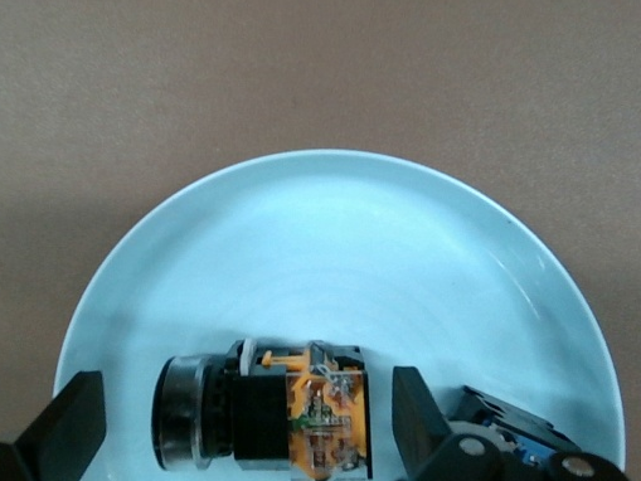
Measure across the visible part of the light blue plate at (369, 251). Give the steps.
Real size ≈ 17.3 cm
Opposite edges: (71, 322), (593, 317)
Size in the image = √((593 − 71)² + (322 − 317)²) = 522 px
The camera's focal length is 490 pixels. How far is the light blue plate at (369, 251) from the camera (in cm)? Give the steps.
Distance = focal length × real size / size in the image = 490 × 17.3 / 522 = 16.2 cm
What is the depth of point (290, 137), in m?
0.179
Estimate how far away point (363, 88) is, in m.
0.176
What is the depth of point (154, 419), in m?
0.151
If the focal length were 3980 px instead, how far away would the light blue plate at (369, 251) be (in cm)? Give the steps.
Distance = focal length × real size / size in the image = 3980 × 17.3 / 522 = 131.9 cm
